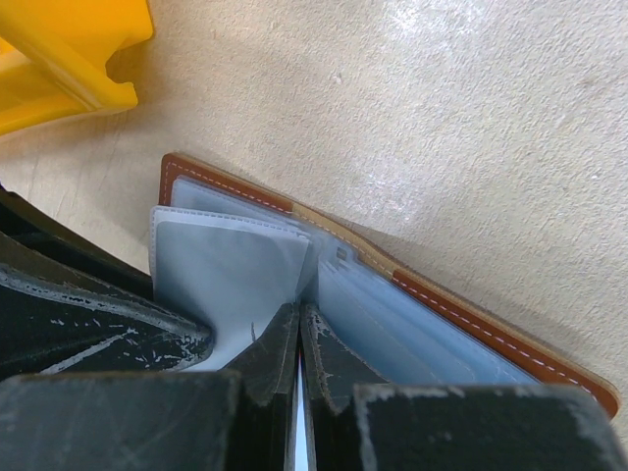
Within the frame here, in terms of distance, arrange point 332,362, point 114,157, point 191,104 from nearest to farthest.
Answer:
point 332,362 < point 191,104 < point 114,157

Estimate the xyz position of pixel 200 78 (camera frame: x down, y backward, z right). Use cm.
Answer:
(-5.4, -14.8, -4.0)

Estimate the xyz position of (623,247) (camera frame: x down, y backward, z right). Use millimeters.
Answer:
(3, -100, 73)

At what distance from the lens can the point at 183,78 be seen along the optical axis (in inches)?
5.98

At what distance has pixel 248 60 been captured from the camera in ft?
0.447

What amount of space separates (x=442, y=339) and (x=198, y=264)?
8.0cm

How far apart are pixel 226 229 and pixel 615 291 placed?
0.109 m

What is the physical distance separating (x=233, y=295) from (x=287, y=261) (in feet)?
0.080

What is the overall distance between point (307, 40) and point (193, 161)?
0.062m

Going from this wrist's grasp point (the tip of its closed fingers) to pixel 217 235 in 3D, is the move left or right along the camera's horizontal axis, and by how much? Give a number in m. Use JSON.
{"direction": "left", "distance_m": 0.027}

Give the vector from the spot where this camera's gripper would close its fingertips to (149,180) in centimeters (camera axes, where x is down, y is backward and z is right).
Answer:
(-5.1, -2.9, -6.4)

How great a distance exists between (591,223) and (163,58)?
14.5cm

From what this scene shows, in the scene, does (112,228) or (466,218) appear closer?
(466,218)

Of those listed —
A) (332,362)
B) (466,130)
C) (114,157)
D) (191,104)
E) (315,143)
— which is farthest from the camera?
(114,157)

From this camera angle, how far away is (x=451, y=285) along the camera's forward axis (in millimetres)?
124

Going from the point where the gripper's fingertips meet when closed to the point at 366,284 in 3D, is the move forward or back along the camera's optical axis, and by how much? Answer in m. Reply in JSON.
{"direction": "back", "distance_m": 0.023}

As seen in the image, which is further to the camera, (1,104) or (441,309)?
(1,104)

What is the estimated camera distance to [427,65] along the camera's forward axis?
0.110 m

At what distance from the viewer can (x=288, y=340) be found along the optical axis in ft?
0.336

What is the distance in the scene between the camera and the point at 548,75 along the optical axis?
0.098 metres

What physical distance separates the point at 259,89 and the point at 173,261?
6.4 cm

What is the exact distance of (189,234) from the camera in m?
0.140

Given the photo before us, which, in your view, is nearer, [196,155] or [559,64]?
[559,64]

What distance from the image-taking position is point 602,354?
10.9 centimetres

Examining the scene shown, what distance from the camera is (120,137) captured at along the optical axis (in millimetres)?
178

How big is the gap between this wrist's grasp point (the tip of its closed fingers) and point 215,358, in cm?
3.8

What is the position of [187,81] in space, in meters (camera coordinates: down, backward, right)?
(-0.055, -0.151, -0.045)
